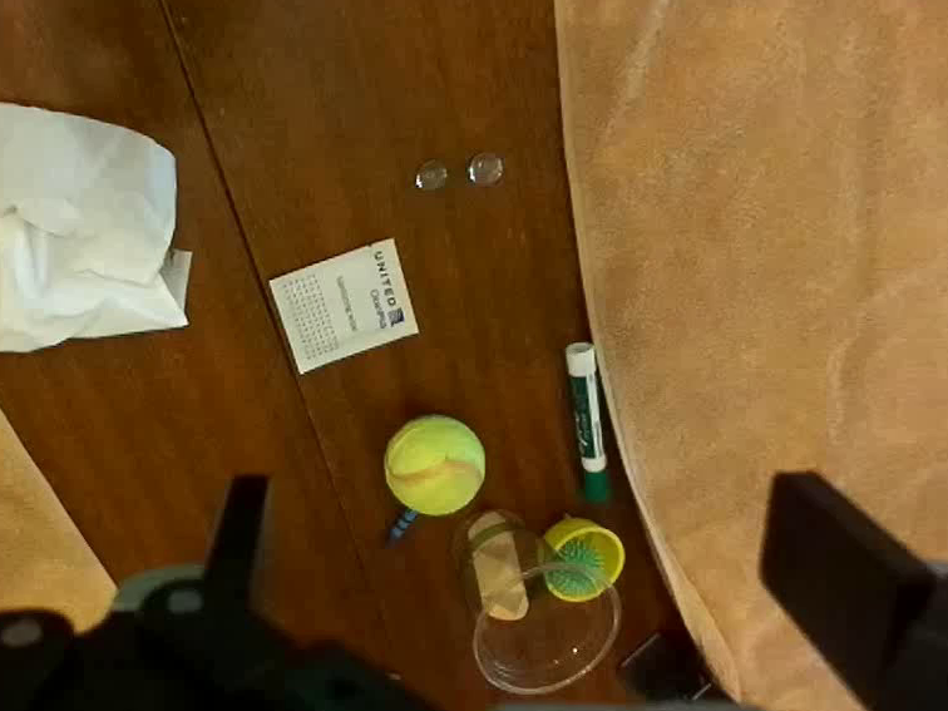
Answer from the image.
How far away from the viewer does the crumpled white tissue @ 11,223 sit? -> Around 0.486 m.
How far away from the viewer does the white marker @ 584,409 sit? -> Around 0.616 m.
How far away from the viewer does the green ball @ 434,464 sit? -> Around 0.562 m.
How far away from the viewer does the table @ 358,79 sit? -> Around 0.518 m.
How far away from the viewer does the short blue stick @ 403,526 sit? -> Around 0.634 m.
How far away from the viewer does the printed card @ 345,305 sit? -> Around 0.565 m.
